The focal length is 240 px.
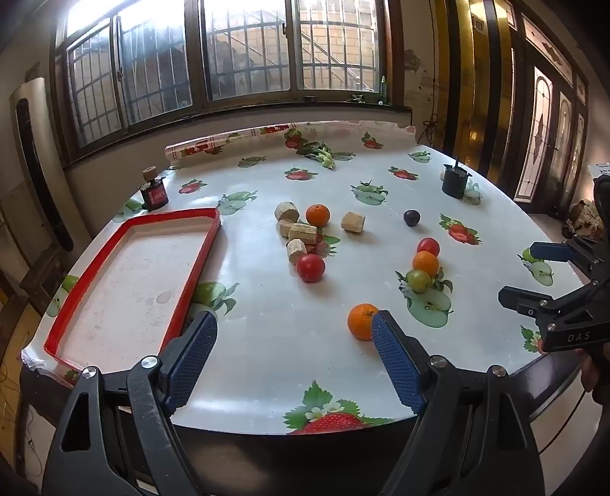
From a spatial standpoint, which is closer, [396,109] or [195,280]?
[195,280]

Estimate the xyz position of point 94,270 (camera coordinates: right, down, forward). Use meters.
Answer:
(-0.318, 0.032, 0.275)

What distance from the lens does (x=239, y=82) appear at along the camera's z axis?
4.227ft

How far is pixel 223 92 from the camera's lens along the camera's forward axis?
1.31 m

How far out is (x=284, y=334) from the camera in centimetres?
22.0

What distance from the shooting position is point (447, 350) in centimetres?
18.3

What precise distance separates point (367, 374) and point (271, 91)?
1602 mm

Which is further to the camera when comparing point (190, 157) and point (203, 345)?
point (190, 157)

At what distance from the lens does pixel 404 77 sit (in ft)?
3.57

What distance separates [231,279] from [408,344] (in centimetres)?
23.7

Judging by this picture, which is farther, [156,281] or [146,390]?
[156,281]

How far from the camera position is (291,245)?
0.969 ft

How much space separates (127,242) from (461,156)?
1.72 m

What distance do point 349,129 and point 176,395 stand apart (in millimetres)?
826

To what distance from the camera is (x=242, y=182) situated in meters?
0.52

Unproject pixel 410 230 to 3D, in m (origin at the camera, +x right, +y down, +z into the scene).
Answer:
(0.187, -0.031, 0.340)

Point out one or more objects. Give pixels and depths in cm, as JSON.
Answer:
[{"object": "table", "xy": [266, 343], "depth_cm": 21.3}]

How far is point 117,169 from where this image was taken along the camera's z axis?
134.9 cm
